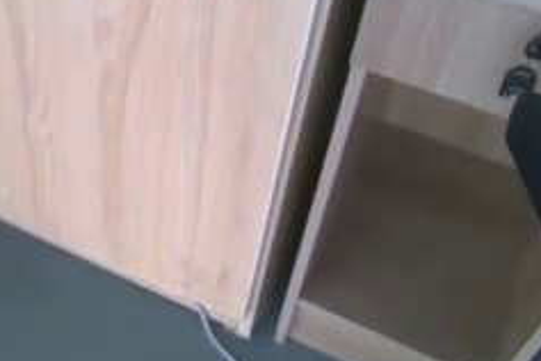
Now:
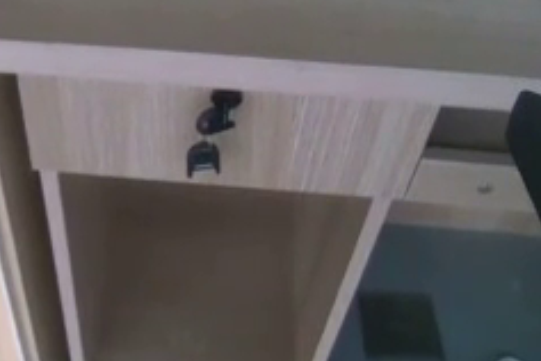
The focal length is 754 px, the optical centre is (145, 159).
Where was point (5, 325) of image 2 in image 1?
[259, 210]
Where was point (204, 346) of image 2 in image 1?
[413, 306]
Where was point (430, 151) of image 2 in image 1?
out of view
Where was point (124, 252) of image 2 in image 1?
[357, 203]
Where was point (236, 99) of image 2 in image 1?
out of view
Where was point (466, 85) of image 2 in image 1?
out of view
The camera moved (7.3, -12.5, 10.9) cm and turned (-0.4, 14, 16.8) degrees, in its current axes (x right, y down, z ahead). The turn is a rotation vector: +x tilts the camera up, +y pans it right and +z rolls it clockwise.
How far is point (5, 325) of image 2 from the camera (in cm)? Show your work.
In image 1: (259, 210)
Lens distortion: small
With the camera's turn undone = (259, 210) rotated by (0.4, -14, -16.8) degrees = (85, 196)
Parallax in y = 196 - 325 = -129 px
Pixels from centre = 196 - 159 = 37 px
Depth = (focal length * move down - pixels from centre * move ahead) / parallax = (754 * (-12.5) - 37 * 10.9) / (-129) = (-9425 - 403.3) / (-129) = -9828.3 / (-129) = 76.2 cm
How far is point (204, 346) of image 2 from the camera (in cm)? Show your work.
In image 1: (413, 306)
Lens distortion: small
With the camera's turn undone = (413, 306) rotated by (0.4, -14, -16.8) degrees = (249, 239)
Parallax in y = 239 - 346 = -107 px
Pixels from centre = 239 - 159 = 80 px
Depth = (focal length * move down - pixels from centre * move ahead) / parallax = (754 * (-12.5) - 80 * 10.9) / (-107) = (-9425 - 872) / (-107) = -10297 / (-107) = 96.2 cm
